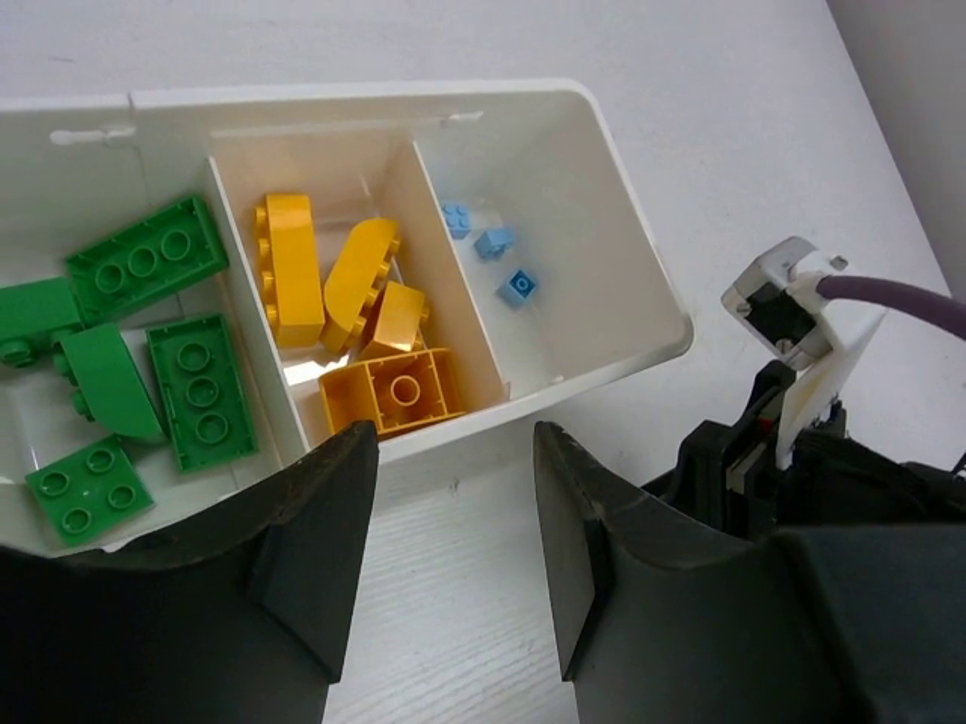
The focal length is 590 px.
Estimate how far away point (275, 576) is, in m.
0.076
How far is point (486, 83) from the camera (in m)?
0.260
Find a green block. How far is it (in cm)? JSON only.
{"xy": [145, 263], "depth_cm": 24.5}
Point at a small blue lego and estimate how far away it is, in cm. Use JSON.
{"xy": [494, 242], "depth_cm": 32.9}
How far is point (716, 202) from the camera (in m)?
0.452
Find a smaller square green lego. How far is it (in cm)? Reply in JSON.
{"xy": [88, 490], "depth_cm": 21.7}
